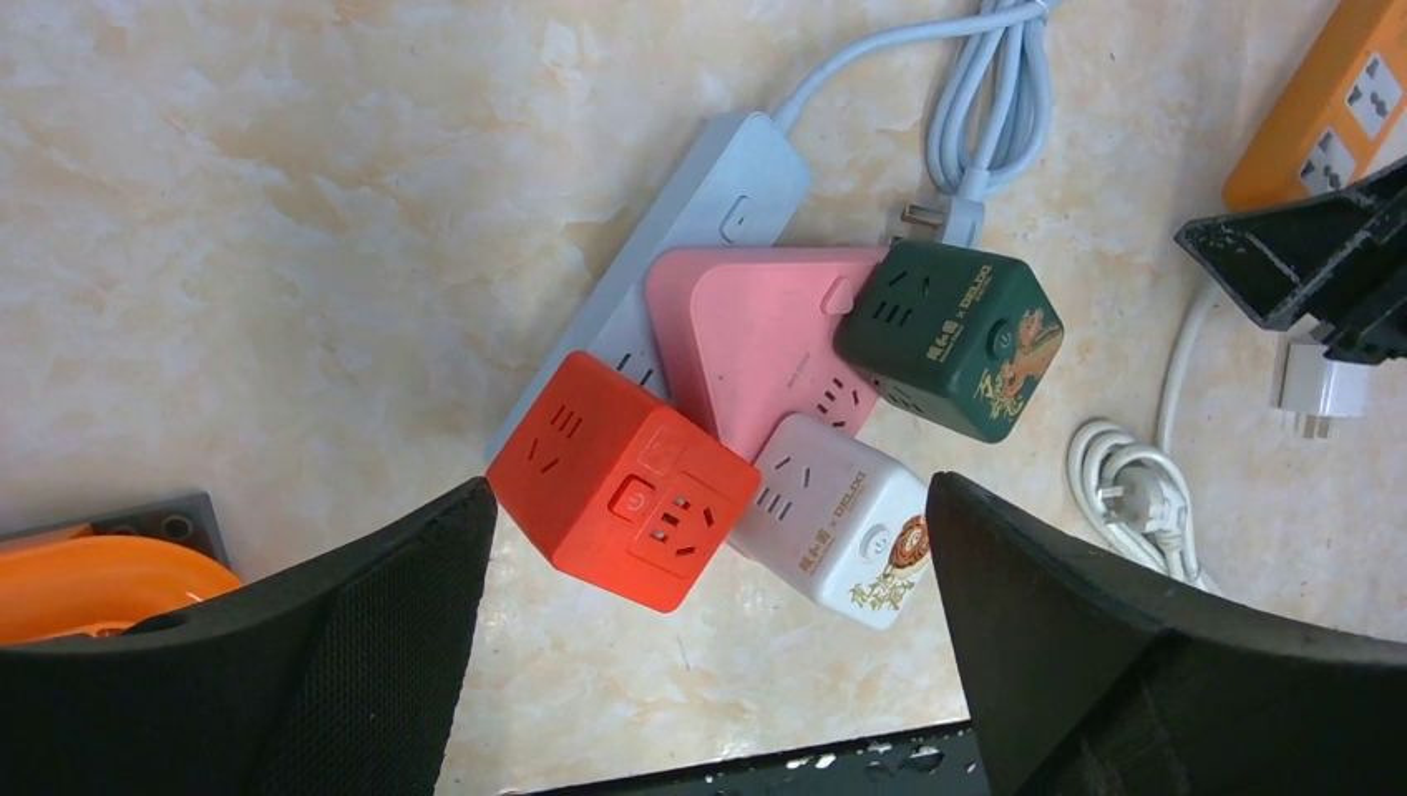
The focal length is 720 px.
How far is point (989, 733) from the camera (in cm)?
11.6
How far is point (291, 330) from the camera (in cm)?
26.3
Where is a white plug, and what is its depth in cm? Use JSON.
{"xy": [833, 529], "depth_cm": 24.4}
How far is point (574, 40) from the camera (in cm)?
28.1
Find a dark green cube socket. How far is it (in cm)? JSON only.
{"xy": [949, 335], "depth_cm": 25.0}
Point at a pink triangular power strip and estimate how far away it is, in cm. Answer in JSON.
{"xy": [749, 305], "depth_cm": 25.9}
